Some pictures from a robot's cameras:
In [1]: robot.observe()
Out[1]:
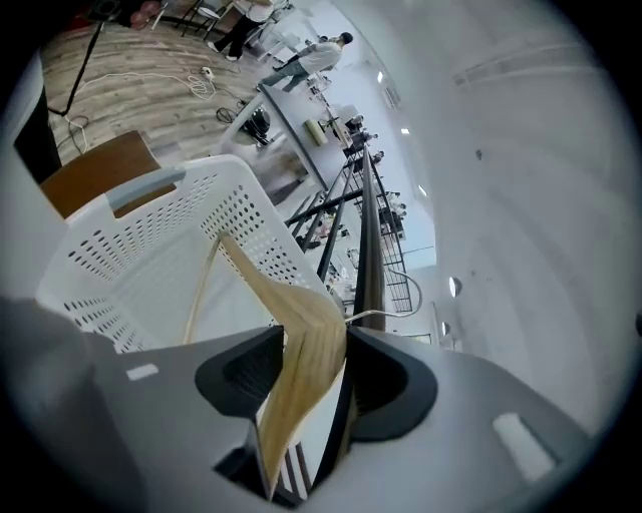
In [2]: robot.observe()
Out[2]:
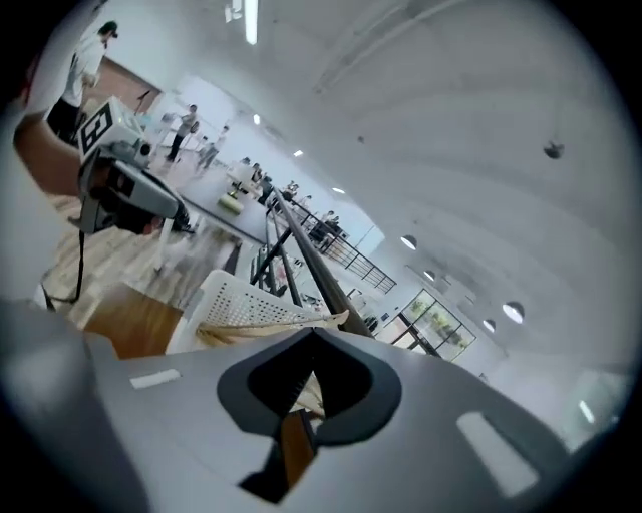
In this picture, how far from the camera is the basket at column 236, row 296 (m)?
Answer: 0.364
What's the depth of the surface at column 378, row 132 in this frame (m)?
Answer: 2.860
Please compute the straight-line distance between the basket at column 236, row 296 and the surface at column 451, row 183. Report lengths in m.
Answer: 4.076
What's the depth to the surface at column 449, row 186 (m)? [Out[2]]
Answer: 2.560
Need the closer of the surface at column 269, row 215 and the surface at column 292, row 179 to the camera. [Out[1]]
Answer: surface at column 269, row 215
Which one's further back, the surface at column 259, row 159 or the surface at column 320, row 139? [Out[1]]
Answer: surface at column 259, row 159
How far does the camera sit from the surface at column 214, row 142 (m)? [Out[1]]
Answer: 1.098
